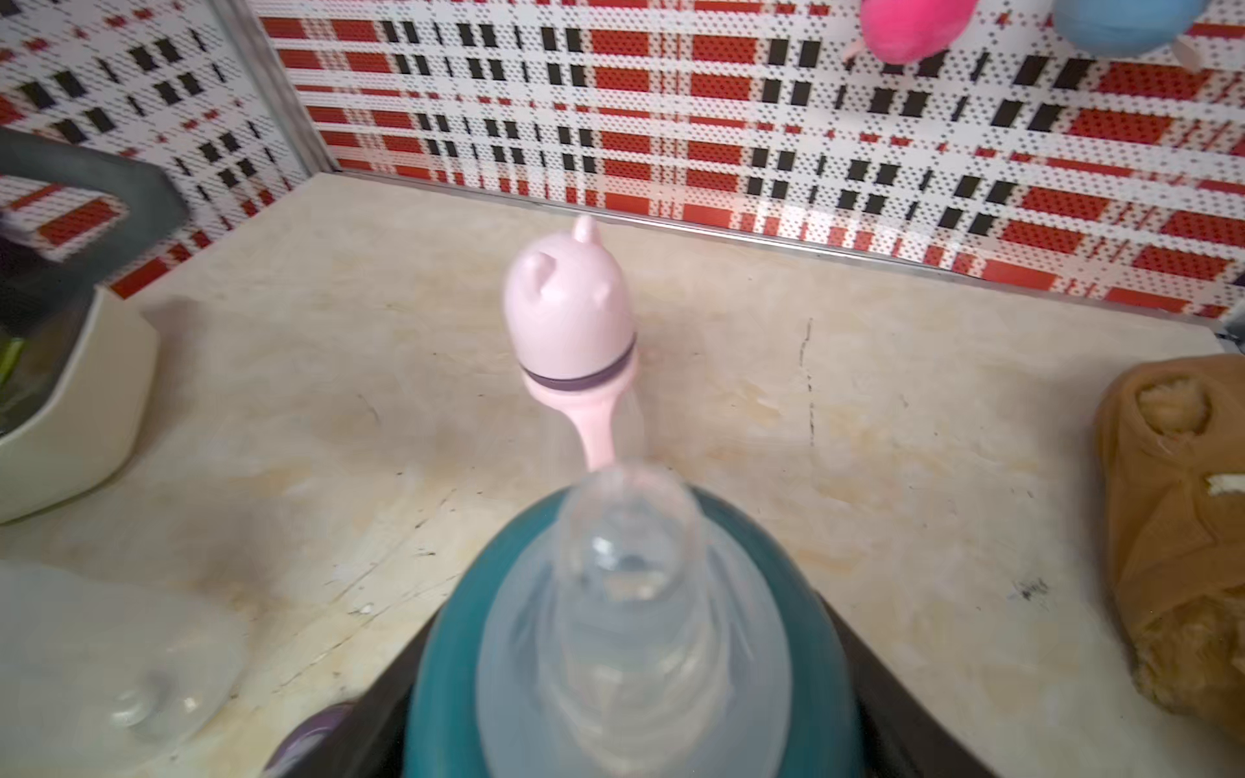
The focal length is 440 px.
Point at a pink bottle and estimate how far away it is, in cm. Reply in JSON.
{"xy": [568, 303], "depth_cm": 20.6}
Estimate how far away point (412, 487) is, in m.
0.348
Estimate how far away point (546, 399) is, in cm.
24.3
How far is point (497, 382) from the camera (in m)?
0.412
